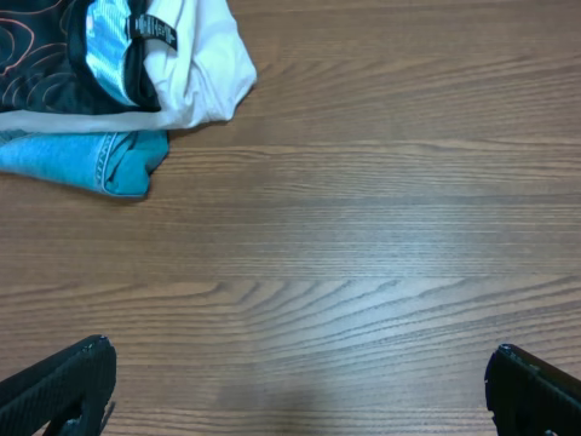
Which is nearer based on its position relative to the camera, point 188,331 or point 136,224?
point 188,331

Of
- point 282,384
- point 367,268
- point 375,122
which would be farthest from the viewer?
point 375,122

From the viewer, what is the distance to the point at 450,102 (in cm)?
46.8

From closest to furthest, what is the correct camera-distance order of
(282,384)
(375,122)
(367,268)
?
(282,384) → (367,268) → (375,122)

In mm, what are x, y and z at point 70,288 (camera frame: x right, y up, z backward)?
(-228, -74, -415)

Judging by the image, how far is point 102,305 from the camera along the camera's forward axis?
40.6 centimetres

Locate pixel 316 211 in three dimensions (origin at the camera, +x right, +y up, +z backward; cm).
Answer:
(2.9, 0.7, -42.9)

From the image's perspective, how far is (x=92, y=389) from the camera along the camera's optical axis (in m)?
0.09

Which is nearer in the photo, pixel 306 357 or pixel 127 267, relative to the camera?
pixel 306 357

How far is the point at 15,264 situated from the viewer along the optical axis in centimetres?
42.8

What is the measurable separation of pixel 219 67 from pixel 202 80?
0.03m

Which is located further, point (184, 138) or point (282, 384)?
point (184, 138)

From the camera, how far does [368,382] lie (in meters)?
0.36

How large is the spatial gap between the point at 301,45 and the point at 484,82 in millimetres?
235

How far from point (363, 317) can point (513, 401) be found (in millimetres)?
310

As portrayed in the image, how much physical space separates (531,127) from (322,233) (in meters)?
0.28

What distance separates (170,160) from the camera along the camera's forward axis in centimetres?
46.2

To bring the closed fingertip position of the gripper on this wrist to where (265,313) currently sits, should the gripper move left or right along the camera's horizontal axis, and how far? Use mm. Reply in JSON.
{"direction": "left", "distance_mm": 27}

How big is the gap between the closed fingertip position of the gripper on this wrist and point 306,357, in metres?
0.30

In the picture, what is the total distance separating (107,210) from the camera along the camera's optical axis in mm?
444

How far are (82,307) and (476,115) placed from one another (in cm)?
48.6

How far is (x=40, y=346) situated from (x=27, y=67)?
0.28 metres

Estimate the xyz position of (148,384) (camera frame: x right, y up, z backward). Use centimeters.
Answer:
(-13.5, -15.8, -37.6)

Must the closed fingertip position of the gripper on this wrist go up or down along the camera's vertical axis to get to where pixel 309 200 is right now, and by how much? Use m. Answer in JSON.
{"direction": "up", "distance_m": 0.053}

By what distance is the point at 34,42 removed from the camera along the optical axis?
0.40 m

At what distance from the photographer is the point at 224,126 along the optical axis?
474 millimetres

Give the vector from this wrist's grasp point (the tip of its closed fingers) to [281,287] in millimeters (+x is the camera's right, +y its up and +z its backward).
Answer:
(-11, -37, -307)
